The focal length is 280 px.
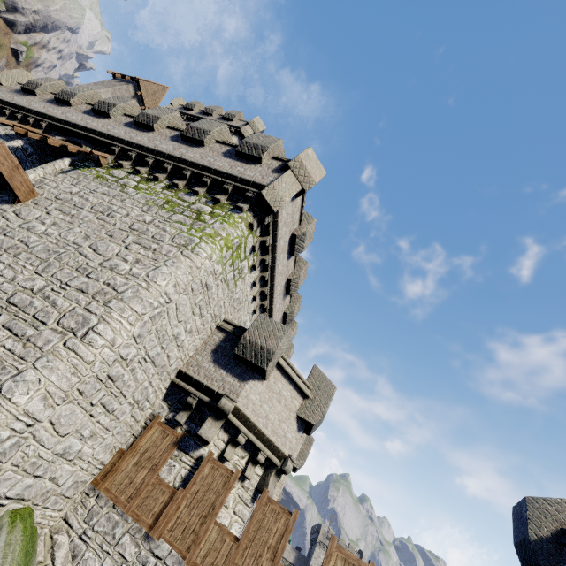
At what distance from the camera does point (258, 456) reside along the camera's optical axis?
9.38 metres

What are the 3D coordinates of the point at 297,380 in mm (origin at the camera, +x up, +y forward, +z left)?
(-3739, 10828, -558)

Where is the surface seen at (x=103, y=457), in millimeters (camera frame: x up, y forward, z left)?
(-4839, 7840, 4986)

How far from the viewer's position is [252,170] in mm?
11422

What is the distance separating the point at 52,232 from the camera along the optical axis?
8.70 m

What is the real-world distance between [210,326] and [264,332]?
6.83ft

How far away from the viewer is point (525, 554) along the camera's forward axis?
9109mm

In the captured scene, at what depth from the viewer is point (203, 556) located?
6.91 meters

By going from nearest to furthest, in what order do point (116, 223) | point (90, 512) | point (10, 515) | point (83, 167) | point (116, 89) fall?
point (10, 515), point (90, 512), point (116, 223), point (83, 167), point (116, 89)

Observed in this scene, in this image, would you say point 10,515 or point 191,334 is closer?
point 10,515

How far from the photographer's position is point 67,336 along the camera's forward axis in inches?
247

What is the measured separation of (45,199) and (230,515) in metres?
12.2

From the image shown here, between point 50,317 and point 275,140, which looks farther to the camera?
point 275,140

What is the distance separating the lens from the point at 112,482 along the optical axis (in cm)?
782

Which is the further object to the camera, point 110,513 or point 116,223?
point 116,223

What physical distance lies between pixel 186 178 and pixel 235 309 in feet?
18.4

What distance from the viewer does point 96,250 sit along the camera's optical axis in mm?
8250

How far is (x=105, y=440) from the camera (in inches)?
302

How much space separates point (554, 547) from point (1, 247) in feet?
61.5

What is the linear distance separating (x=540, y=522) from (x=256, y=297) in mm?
12543

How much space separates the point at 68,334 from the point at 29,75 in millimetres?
21943

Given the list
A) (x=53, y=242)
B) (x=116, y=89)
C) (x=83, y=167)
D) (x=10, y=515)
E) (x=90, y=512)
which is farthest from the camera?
(x=116, y=89)

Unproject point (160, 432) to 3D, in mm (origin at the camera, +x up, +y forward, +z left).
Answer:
(-4612, 8758, 3790)
